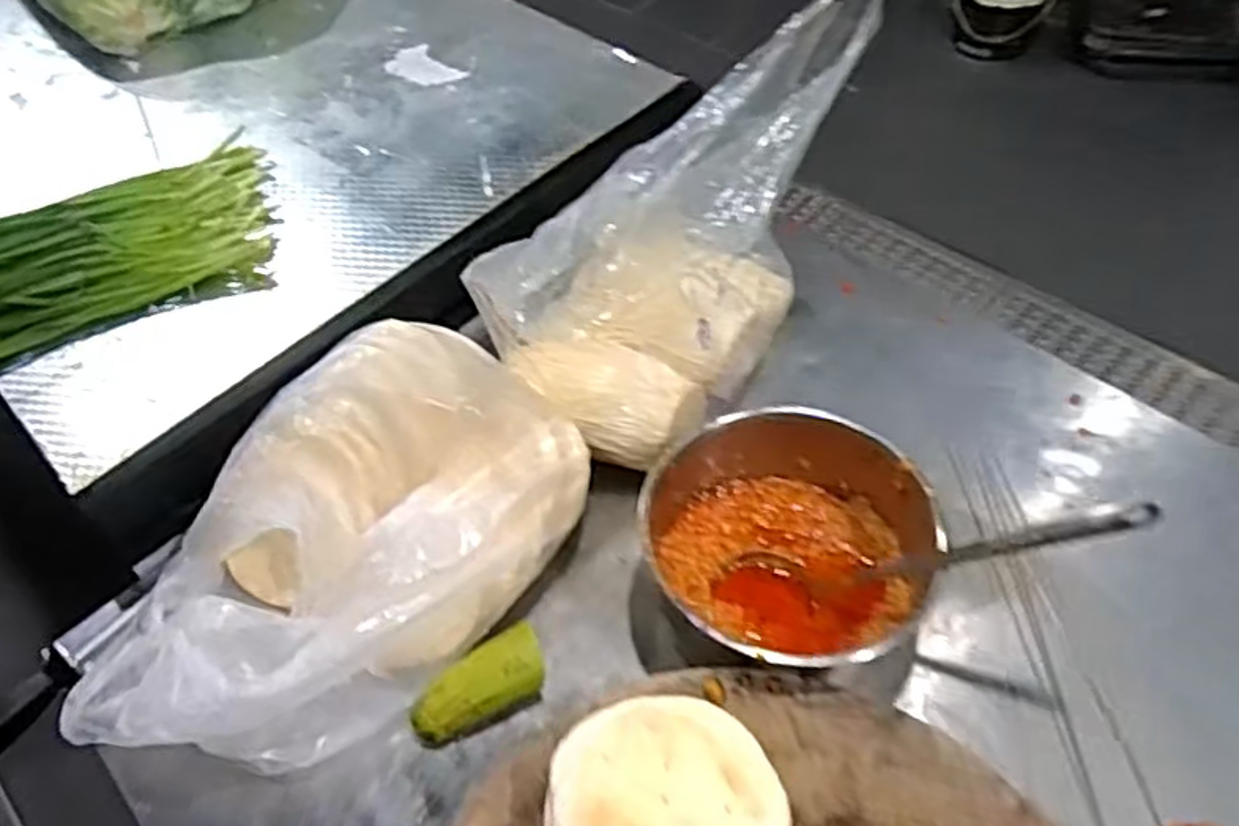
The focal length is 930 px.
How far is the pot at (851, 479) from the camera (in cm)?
66.9
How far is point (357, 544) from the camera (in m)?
0.639
